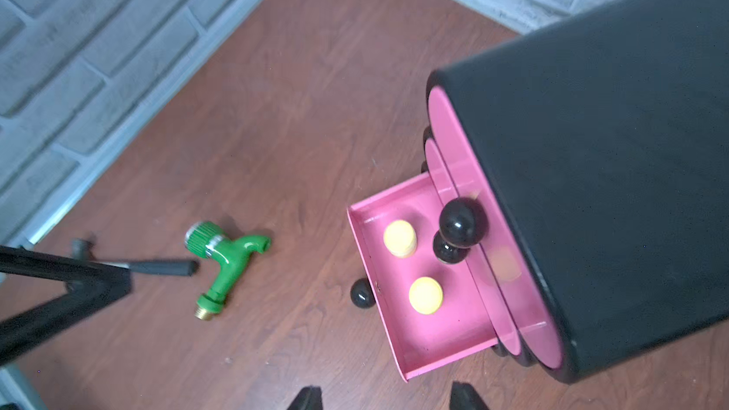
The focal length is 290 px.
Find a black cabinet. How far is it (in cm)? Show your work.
Location: (641, 161)
Edge pixels: (538, 30), (660, 344)
Size in pixels = sqrt((660 - 538)^2 + (344 - 30)^2) = 337 px
Real size: about 17.2 cm
Depth = focal length * real size / size in pixels = 290 * 17.2 / 337 = 14.8 cm
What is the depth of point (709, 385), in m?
0.283
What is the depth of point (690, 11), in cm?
17.1
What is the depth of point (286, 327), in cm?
32.7
